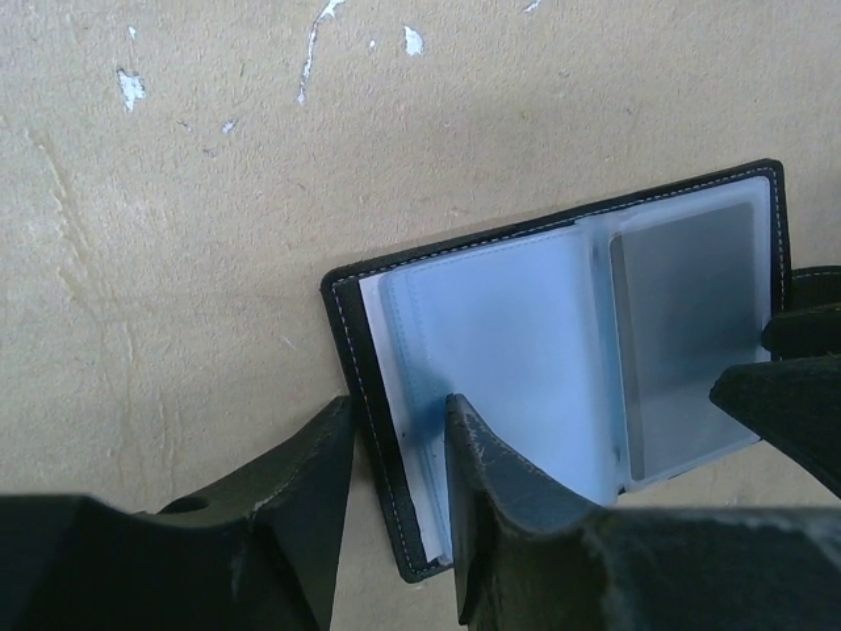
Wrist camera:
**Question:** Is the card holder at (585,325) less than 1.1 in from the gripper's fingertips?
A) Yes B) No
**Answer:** B

